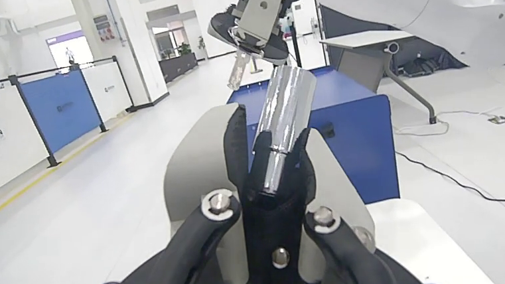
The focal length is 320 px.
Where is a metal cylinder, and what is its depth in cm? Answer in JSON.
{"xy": [285, 111], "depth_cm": 12.3}
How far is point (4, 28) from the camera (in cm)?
521.4
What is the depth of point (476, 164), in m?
1.84
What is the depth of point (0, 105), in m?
3.35
